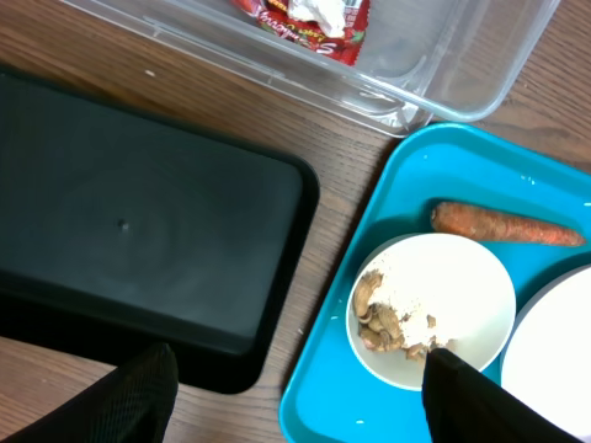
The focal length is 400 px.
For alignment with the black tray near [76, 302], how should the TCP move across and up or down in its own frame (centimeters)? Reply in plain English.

To line the gripper up with the black tray near [76, 302] in its own frame, it should move 18.2 cm to the left and 12.8 cm down.

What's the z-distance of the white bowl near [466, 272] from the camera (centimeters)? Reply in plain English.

It's about 29.6 cm away.

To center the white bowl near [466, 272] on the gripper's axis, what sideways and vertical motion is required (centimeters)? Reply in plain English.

It's 12.2 cm to the right and 9.1 cm down.

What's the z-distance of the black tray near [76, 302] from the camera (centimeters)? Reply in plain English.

It's about 32.3 cm away.

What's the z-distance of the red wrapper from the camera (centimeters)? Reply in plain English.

It's about 25.0 cm away.

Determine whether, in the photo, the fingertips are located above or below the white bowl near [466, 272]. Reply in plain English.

In the photo, the fingertips are below the white bowl near [466, 272].

